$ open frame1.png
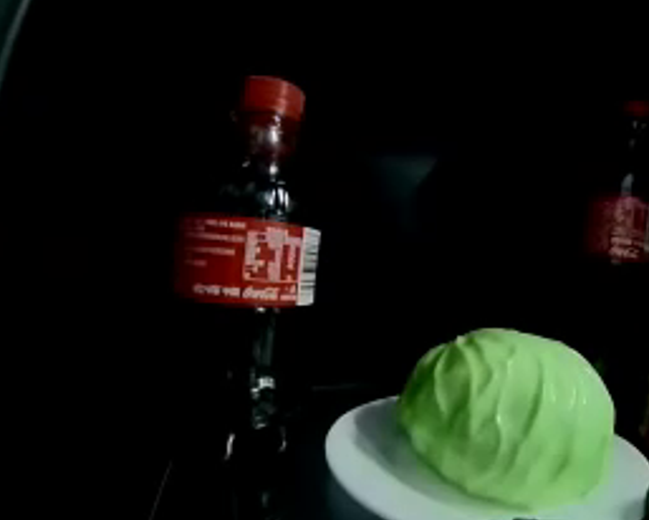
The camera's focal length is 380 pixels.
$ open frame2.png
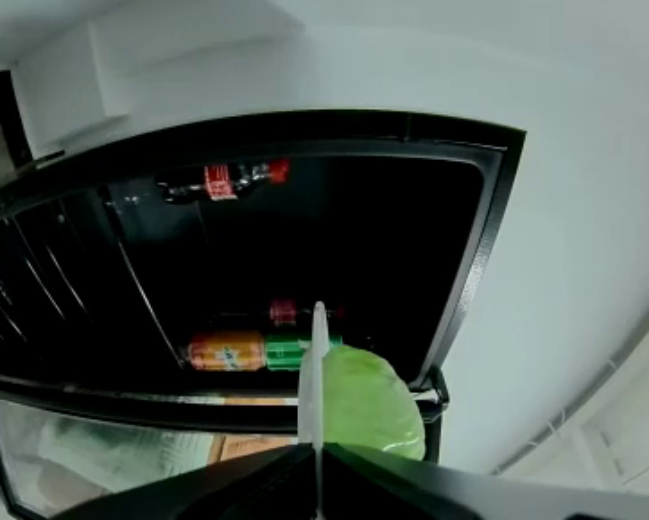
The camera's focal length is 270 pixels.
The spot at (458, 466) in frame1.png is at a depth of 0.115 m.
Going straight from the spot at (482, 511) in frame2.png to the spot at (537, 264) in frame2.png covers 0.283 m.
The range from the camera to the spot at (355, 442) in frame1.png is 0.147 m.
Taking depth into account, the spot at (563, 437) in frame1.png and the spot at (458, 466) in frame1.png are 0.039 m apart.
